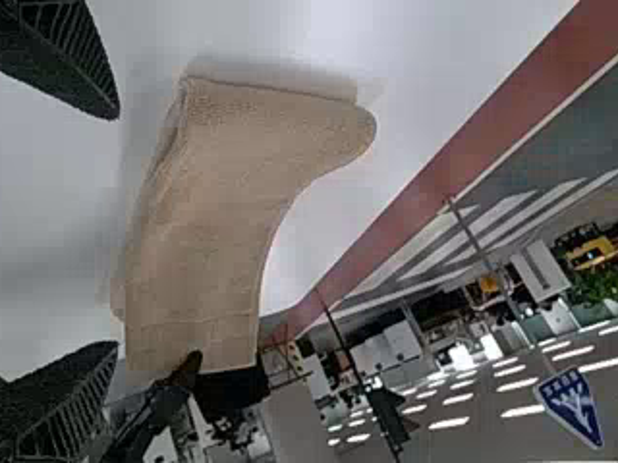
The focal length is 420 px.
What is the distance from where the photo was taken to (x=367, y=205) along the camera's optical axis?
644 millimetres

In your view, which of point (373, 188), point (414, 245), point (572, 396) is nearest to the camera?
point (373, 188)

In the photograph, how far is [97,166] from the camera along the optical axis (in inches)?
13.11

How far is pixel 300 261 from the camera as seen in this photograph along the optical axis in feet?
2.50

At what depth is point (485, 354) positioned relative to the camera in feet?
34.63

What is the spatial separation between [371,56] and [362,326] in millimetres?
9889

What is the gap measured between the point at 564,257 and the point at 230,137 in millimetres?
9458

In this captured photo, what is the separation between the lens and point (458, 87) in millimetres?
444

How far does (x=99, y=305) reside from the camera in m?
0.57

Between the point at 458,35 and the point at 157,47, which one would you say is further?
the point at 458,35

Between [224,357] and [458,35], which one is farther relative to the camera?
[224,357]

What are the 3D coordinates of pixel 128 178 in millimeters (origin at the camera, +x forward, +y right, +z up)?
(362, -160, 47)

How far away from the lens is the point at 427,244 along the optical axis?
4.91 metres

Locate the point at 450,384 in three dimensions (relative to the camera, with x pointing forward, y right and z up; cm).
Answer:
(1045.0, 348.1, -378.1)

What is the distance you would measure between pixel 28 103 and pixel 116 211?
0.16 meters

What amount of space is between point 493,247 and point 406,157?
7.29 metres

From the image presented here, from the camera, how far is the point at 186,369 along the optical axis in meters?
0.48
